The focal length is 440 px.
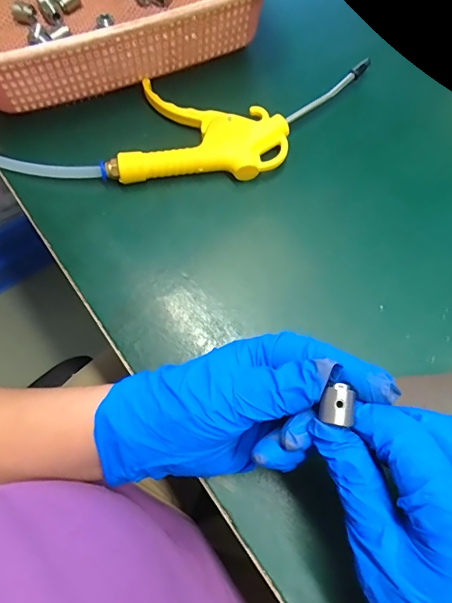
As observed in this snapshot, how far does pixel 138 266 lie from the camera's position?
316mm

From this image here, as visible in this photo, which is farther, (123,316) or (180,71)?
(180,71)

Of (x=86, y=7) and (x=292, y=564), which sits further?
(x=86, y=7)

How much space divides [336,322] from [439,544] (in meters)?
0.163

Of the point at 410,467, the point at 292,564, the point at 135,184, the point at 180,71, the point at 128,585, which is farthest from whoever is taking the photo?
the point at 180,71

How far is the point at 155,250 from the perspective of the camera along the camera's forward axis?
32.1cm

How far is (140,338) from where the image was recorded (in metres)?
0.301

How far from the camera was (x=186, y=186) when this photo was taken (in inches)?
13.67

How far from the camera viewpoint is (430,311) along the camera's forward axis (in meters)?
0.309

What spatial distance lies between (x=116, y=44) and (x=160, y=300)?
194 millimetres

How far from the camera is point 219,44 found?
0.366m

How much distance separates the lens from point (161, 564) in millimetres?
220

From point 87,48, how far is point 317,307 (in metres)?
0.250

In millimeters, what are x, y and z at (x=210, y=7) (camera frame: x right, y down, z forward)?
(-12, -220, 326)

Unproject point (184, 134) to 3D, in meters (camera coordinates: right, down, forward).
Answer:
(-0.034, -0.137, 0.356)

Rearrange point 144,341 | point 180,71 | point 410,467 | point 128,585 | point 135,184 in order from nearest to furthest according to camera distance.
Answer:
point 410,467 < point 128,585 < point 144,341 < point 135,184 < point 180,71

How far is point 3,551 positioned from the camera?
0.590 feet

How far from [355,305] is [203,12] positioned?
0.246 meters

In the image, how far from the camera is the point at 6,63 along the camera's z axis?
0.302 m

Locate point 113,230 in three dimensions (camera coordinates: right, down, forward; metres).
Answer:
(-0.084, -0.053, 0.325)

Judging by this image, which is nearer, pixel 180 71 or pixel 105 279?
pixel 105 279

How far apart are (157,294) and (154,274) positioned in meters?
0.016
